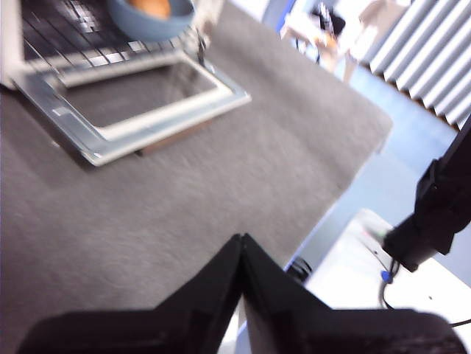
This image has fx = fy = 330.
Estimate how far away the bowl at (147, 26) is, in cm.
49.1
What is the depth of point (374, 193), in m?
1.982
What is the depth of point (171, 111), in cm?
45.2
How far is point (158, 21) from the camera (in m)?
0.488
